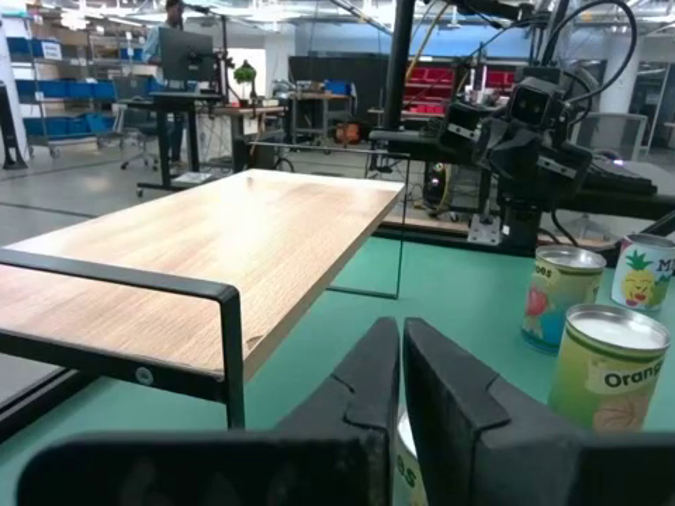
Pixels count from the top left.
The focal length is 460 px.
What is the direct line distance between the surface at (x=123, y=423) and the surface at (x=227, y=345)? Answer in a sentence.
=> I'd say 9.5 in.
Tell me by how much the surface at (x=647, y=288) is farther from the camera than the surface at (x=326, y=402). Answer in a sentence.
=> It's 18.9 in deeper.
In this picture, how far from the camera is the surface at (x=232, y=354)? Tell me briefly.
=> About 6.4 in from the camera.
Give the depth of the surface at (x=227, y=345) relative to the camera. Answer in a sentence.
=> It's 6.3 in away.
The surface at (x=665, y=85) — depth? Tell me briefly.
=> Approximately 163.4 in.
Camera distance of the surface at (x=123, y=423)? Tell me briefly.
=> Somewhere near 13.6 in.
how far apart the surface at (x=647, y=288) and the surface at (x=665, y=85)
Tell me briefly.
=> About 189.6 in apart.
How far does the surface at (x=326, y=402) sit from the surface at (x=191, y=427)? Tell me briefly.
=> Approximately 12.3 in.
